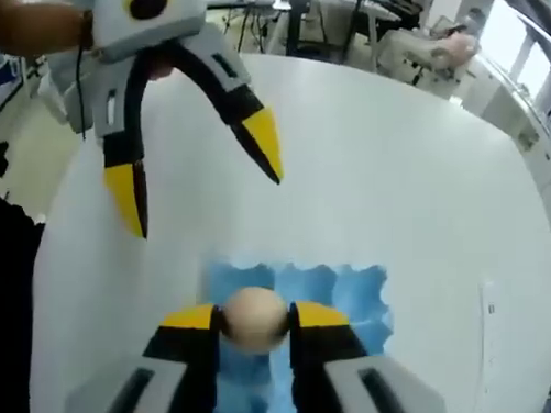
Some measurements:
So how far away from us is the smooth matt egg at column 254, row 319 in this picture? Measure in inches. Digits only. 3.8
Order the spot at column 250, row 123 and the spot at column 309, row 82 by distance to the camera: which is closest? spot at column 250, row 123
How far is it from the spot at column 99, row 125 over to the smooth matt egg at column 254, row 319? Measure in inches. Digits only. 5.7
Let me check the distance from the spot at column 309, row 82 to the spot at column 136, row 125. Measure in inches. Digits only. 12.5
